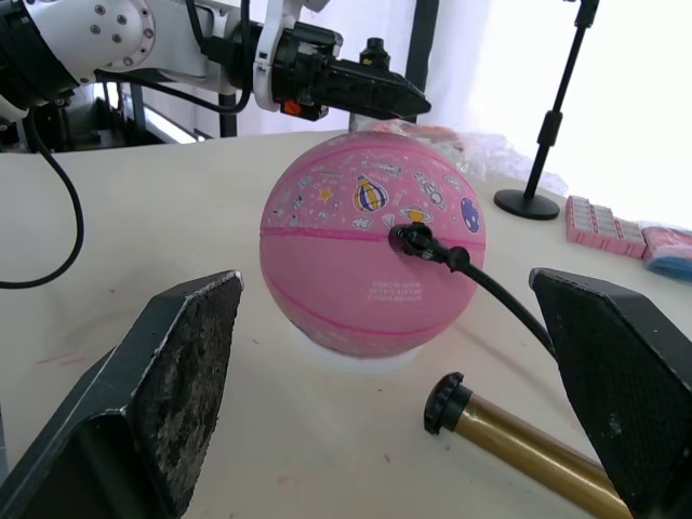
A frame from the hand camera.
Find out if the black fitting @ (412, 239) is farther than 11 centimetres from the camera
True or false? true
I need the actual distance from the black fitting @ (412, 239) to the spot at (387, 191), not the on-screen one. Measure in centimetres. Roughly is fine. 4
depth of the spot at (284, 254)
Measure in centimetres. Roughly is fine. 29
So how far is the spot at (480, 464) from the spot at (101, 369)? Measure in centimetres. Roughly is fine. 27
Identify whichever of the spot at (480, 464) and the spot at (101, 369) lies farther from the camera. spot at (480, 464)
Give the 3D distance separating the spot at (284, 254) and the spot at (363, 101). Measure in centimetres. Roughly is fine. 12
